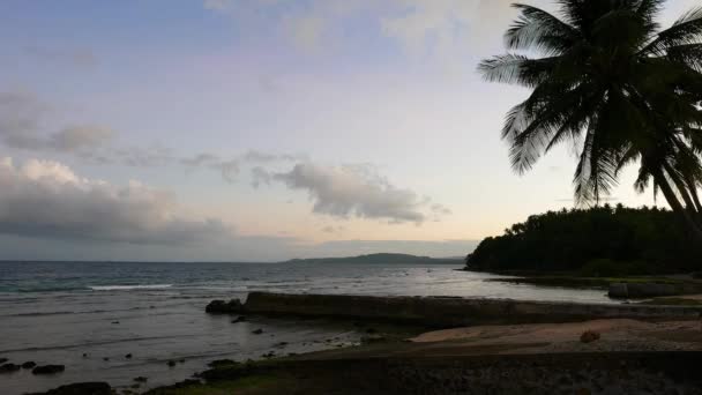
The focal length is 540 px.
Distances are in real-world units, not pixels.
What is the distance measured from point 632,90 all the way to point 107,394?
543 inches

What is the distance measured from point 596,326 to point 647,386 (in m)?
6.64

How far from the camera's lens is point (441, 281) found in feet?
253

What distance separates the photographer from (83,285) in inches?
2392

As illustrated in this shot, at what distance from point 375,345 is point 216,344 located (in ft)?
22.1

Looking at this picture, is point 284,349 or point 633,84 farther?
point 284,349

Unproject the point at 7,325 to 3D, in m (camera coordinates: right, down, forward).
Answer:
(-16.04, 5.96, 25.17)

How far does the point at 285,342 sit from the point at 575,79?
12404 millimetres

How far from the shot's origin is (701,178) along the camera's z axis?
12.6 meters

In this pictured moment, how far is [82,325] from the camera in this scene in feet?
82.7

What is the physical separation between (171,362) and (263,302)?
44.2 ft

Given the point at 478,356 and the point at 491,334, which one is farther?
the point at 491,334

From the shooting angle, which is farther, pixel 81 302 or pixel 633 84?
pixel 81 302

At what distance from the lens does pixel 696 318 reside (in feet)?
53.0

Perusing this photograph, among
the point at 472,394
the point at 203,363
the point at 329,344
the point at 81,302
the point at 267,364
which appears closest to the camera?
the point at 472,394

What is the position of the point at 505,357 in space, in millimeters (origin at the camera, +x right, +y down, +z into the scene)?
(2783, 2887, 9734)

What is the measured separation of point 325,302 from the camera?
26.2m

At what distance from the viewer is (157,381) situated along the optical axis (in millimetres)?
12445

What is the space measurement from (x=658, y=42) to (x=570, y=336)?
7.56 meters

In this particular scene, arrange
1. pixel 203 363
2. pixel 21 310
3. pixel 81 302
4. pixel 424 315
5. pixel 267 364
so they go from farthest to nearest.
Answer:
pixel 81 302 > pixel 21 310 > pixel 424 315 > pixel 203 363 > pixel 267 364

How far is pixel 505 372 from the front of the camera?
31.1 feet

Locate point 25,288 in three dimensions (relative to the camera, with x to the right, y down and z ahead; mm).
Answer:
(-33289, 9283, 55219)

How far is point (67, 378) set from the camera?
1317 centimetres
